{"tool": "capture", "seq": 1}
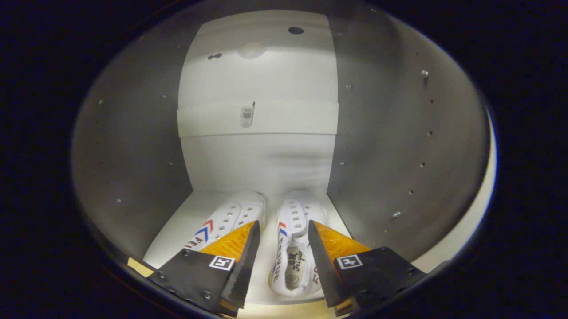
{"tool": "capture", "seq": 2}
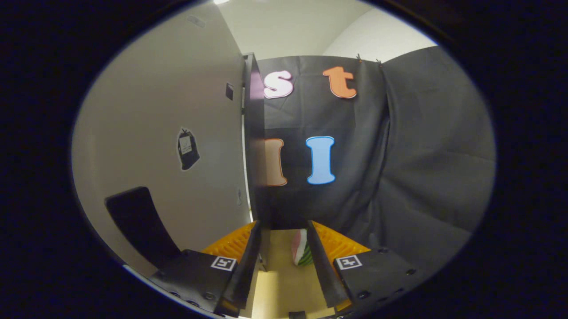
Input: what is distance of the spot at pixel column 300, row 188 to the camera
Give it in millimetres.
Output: 860
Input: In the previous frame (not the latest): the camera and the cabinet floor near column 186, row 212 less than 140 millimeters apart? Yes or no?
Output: no
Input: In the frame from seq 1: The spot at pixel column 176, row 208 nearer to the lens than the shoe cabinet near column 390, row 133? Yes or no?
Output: no
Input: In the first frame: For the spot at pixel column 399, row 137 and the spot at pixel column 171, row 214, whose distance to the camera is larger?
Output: spot at pixel column 171, row 214
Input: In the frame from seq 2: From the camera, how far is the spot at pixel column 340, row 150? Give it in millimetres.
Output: 805
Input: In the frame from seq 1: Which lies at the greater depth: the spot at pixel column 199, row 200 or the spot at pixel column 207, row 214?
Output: spot at pixel column 199, row 200
